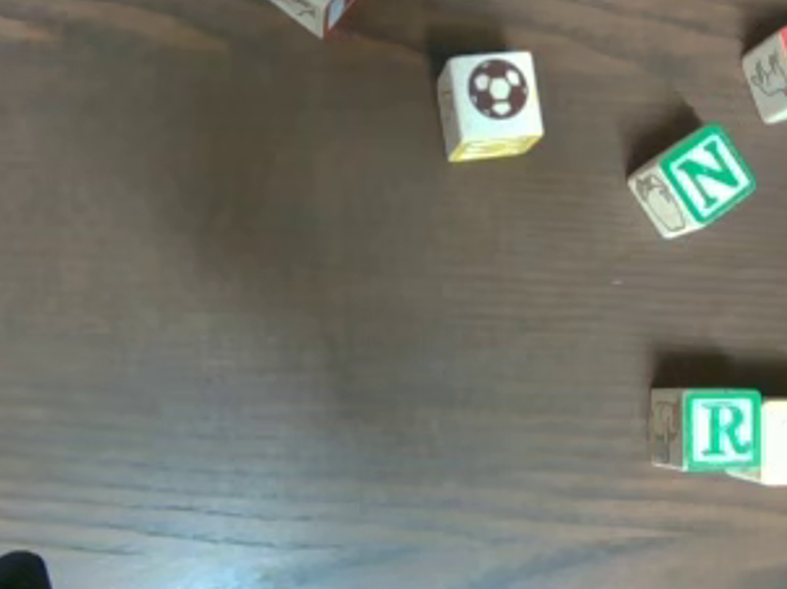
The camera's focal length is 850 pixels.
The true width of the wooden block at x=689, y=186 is 4 centimeters.
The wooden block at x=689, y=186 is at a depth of 30 centimeters.
